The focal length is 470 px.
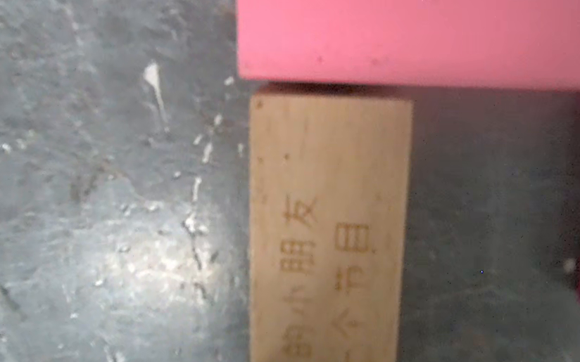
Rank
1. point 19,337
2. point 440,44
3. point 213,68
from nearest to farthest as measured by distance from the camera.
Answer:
point 440,44
point 213,68
point 19,337

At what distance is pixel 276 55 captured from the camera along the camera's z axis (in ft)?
0.223

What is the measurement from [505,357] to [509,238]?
0.023m

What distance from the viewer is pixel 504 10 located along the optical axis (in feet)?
0.202

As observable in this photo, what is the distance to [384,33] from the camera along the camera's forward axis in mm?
65

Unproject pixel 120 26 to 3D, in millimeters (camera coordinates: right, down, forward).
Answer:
(-30, -26, 85)

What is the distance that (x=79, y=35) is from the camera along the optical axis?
87 millimetres

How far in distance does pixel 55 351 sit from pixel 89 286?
17mm

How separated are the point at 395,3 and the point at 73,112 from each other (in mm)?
62

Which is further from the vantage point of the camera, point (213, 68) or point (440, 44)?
point (213, 68)

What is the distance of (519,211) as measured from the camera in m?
0.084

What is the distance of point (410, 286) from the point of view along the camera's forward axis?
0.091m

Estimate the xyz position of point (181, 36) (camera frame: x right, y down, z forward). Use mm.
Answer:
(-19, -24, 84)

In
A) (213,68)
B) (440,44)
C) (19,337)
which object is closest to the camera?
(440,44)

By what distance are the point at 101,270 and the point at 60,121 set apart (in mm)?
29

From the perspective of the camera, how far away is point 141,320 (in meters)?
0.102

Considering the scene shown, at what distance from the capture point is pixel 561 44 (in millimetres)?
62

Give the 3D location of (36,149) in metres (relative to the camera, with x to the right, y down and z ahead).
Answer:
(-0.048, -0.006, 0.094)

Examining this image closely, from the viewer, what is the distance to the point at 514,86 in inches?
2.55

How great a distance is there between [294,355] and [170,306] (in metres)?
0.031

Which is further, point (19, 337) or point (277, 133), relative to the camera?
point (19, 337)

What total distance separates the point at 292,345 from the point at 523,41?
57 mm
